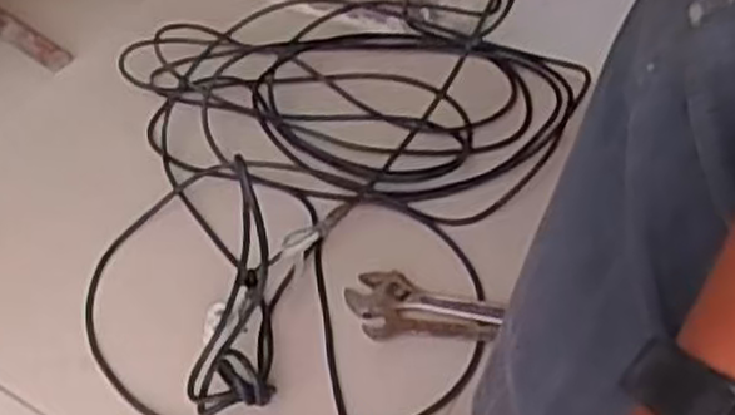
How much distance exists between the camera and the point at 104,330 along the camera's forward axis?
83.2 cm

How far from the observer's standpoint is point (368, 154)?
3.143 ft

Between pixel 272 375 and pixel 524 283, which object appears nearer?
pixel 524 283

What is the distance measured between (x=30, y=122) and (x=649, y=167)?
82.0 cm

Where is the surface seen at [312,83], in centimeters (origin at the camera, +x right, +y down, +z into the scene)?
(-6.1, -13.6, 105.2)

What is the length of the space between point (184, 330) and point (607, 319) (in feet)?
1.37

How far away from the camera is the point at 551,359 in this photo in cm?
56.1

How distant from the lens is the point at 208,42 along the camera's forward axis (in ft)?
3.48

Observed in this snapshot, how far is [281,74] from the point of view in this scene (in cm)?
104.8

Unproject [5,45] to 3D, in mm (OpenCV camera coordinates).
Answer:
(-450, -199, 1146)

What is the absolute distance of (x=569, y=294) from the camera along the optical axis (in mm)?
540

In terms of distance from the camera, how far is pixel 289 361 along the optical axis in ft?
2.68

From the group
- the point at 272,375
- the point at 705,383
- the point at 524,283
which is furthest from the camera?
the point at 272,375

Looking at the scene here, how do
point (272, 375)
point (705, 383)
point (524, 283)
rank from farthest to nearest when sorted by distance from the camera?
point (272, 375)
point (524, 283)
point (705, 383)

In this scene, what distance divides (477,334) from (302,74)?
1.223ft

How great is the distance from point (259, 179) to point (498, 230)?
0.743 feet

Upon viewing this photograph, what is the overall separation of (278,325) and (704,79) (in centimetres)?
51.3

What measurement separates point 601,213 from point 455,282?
0.37 metres

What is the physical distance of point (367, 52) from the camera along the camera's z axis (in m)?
1.07

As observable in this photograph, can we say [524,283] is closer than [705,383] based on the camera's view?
No

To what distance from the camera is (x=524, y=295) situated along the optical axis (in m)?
0.56

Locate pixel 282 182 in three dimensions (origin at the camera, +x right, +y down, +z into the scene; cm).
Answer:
(-8.3, -2.5, 93.4)

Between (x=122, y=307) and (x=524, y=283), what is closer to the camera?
(x=524, y=283)
